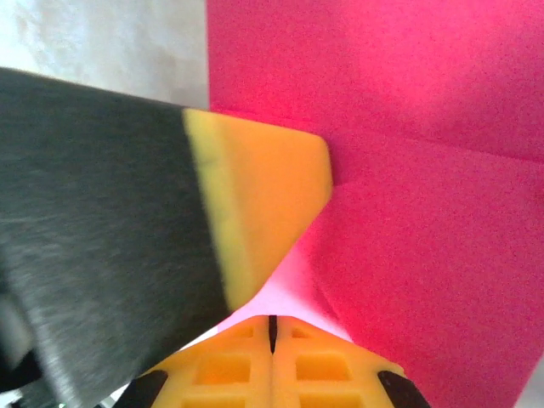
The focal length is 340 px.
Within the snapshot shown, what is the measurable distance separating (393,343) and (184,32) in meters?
0.106

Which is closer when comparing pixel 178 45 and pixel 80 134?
pixel 80 134

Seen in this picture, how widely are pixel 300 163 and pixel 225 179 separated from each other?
0.069ft

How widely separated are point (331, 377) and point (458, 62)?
0.068 metres

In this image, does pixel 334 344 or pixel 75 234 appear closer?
pixel 75 234

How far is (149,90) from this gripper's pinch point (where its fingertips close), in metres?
0.092

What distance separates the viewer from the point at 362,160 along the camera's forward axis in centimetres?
7.8

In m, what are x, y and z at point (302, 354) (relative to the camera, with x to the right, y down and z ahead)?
(0.006, 0.031, 0.070)

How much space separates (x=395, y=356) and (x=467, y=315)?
2.4 centimetres

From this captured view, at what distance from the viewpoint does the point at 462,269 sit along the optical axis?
0.235 feet

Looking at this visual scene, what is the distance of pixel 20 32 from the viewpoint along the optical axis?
0.536 feet

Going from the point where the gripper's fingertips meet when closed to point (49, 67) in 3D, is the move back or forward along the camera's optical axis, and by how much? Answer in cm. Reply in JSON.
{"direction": "forward", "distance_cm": 6.3}

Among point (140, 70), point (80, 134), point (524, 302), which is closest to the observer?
point (80, 134)

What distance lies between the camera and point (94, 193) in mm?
48

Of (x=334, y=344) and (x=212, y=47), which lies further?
(x=212, y=47)

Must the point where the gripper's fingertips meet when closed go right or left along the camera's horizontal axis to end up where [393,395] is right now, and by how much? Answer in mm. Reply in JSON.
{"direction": "right", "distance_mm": 20}

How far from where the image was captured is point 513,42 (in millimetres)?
56

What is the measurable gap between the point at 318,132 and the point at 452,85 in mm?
31

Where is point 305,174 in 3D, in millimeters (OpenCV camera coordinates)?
(7, -7, 72)

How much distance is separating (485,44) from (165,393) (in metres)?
0.082

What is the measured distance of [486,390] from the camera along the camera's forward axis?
0.251ft

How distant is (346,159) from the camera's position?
0.081m

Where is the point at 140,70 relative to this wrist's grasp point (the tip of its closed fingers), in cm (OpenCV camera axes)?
(-4.7, -8.4, 2.4)

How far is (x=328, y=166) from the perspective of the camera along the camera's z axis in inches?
3.18

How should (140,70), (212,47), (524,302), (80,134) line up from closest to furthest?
(80,134) → (524,302) → (212,47) → (140,70)

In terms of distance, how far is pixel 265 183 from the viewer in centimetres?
6.1

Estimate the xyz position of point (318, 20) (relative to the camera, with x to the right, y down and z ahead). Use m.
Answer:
(0.010, -0.042, 0.074)
